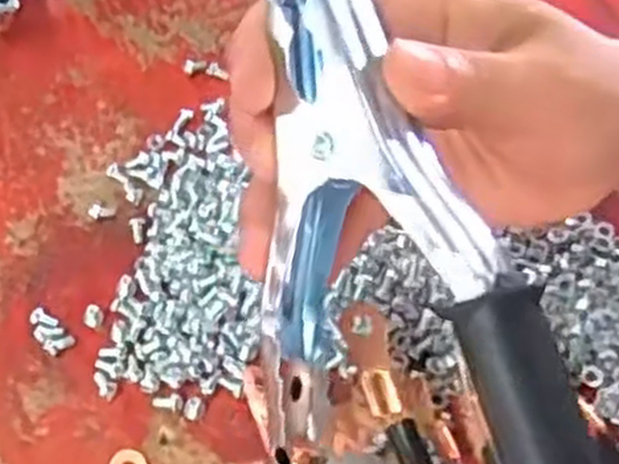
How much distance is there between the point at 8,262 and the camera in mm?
379

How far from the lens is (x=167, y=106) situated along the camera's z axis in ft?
1.393

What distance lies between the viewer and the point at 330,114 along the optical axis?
209 mm

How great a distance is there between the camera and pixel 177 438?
352 millimetres

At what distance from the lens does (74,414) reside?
13.83 inches

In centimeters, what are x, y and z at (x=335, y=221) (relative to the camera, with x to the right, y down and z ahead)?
(0.5, -0.3, 23.2)

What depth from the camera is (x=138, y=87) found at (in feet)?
1.411

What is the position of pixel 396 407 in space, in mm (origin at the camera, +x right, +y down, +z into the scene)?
(24, 51, 282)

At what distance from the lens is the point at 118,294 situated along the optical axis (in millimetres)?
374

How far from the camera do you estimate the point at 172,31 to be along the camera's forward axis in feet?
1.476

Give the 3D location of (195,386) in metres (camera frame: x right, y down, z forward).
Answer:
(-0.046, 0.059, 0.358)

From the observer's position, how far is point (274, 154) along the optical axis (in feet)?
0.729
